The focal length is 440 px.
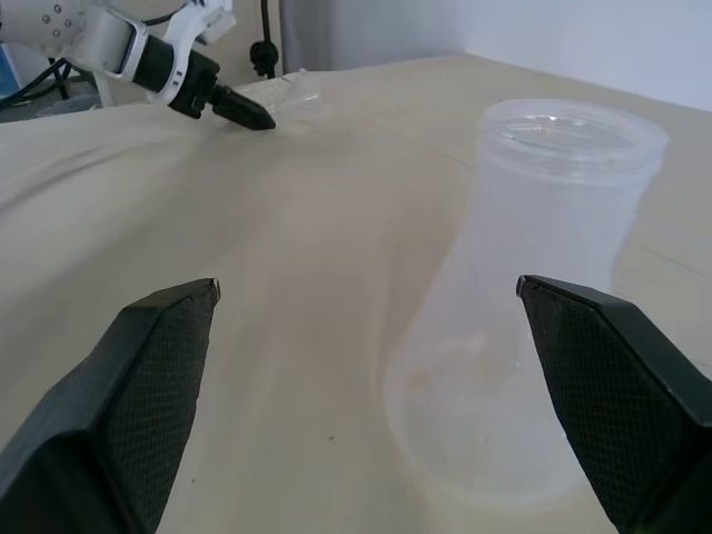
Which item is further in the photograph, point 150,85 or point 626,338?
point 150,85

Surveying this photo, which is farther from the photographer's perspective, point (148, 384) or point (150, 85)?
point (150, 85)

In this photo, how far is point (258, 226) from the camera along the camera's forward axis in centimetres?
31.3

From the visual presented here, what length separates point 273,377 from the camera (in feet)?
0.657

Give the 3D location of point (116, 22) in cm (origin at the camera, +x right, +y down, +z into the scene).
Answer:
(-18.6, -19.5, 34.6)

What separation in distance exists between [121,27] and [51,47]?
0.177 feet

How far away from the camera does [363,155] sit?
0.421 m

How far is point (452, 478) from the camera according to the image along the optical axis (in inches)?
6.39

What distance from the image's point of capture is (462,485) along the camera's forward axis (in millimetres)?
160

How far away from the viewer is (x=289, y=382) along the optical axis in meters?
0.199

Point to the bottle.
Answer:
(518, 313)

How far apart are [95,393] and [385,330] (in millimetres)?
174

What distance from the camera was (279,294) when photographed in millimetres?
249

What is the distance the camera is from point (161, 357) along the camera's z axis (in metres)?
0.069

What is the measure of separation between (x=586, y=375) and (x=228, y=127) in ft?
1.508

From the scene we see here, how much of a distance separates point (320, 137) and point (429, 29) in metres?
0.508

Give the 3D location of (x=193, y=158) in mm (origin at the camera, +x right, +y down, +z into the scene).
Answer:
(-147, -101, 410)

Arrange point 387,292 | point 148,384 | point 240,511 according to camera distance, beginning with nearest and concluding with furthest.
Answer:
point 148,384 → point 240,511 → point 387,292
